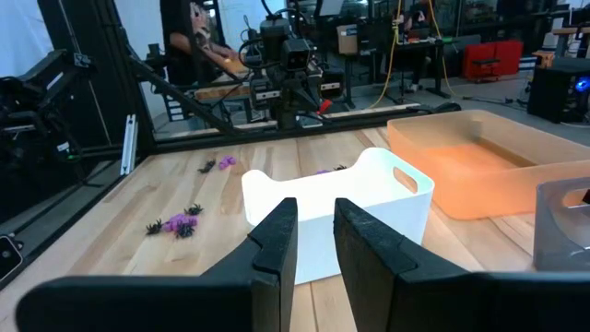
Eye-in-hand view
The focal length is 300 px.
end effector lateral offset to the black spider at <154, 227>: Left 212 millimetres
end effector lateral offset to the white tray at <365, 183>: Right 91 millimetres
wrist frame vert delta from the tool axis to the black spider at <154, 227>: Down 179 millimetres
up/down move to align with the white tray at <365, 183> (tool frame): Down 116 millimetres
